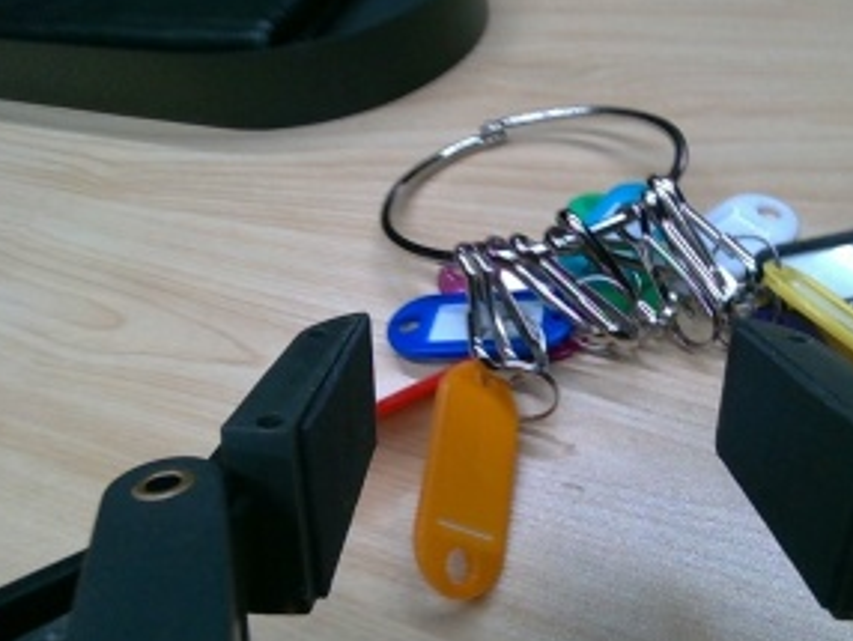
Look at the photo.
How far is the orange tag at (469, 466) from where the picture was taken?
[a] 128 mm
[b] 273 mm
[a]

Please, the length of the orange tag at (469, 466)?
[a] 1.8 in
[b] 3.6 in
[a]

